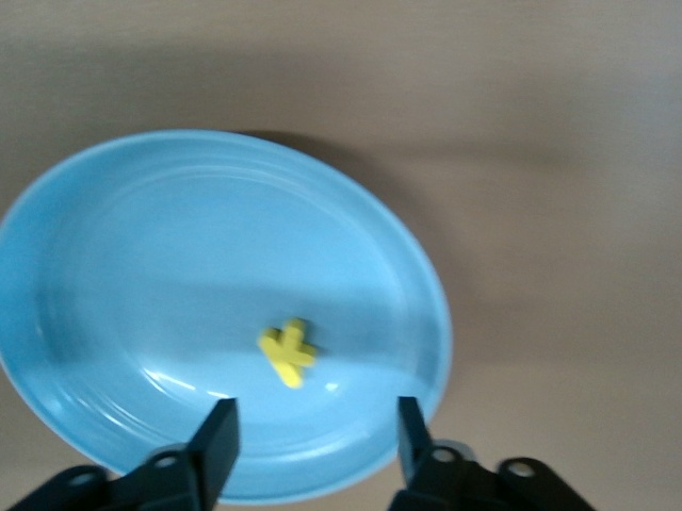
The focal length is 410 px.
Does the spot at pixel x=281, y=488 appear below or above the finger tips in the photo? below
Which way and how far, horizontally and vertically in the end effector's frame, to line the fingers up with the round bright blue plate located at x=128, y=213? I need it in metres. left: 0.08 / up: 0.08
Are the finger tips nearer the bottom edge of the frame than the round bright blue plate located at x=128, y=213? yes
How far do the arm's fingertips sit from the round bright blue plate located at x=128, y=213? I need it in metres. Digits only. 0.11
